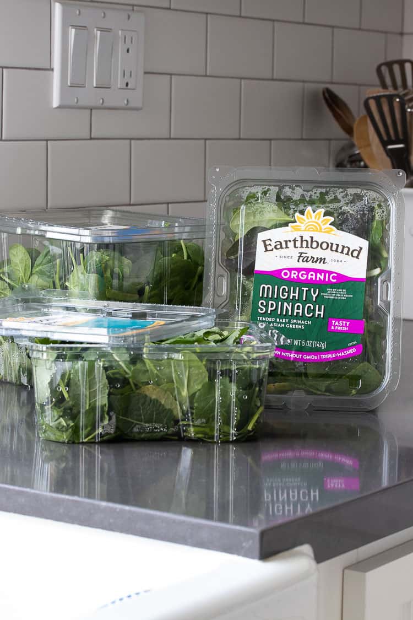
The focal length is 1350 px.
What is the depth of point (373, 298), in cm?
108.8
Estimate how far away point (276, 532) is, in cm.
87.6
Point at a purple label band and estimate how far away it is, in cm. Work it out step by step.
Pixel: (311, 276)
Endpoints: (255, 272), (365, 279)
Apparent span = √((365 − 255)² + (279 − 272)²) = 110 px
Physical span ≈ 8.9 cm
Depth = focal length × physical span / apparent span = 1350 × 8.9 / 110 = 109.2 cm
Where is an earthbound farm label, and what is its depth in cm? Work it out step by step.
Pixel: (311, 288)
Endpoints: (306, 209), (319, 361)
Apparent span = √((319 − 306)² + (361 − 209)²) = 153 px
Physical span ≈ 12.3 cm
Depth = focal length × physical span / apparent span = 1350 × 12.3 / 153 = 108.5 cm
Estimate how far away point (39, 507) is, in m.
0.929
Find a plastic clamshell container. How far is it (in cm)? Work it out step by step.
Pixel: (312, 276)
Endpoints: (275, 168), (360, 408)
Apparent span = √((360 − 275)² + (408 − 168)²) = 255 px
Physical span ≈ 20.6 cm
Depth = focal length × physical span / apparent span = 1350 × 20.6 / 255 = 109.1 cm
